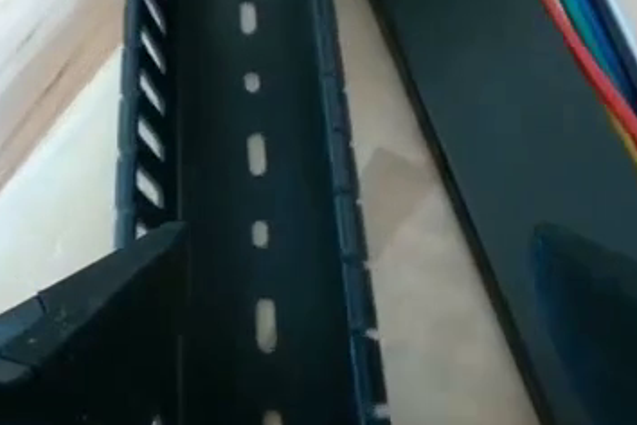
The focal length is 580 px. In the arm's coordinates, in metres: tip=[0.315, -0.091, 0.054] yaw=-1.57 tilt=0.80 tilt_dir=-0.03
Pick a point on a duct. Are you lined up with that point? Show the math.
Duct: pixel (252, 87)
Where the gripper would land, going straight down: (342, 302)
Offset right in the picture ~ -0.027 m
Offset up in the picture ~ 0.067 m
Picture right, in the arm's axes = (cos(yaw), sin(yaw)) = (cos(-1.57), sin(-1.57)) = (0.001, -1.000)
Picture up, in the arm's axes = (-sin(yaw), cos(yaw)) = (1.000, 0.001)
Move = offset right * picture right + offset up * picture up = -0.027 * (0.001, -1.000) + 0.067 * (1.000, 0.001) = (0.067, 0.027) m
Target = tip + move = (0.315, -0.091) + (0.067, 0.027) = (0.382, -0.064) m
Length of the move = sqrt(0.067**2 + 0.027**2) = 0.072 m
Lined up (within 0.02 m)? 0.072 >= 0.02, so no
